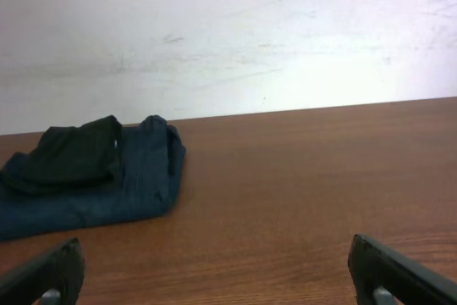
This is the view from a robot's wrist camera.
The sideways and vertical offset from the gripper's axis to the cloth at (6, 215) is 25.0 cm left and 13.5 cm down.
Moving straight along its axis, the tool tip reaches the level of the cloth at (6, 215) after 18.4 cm.
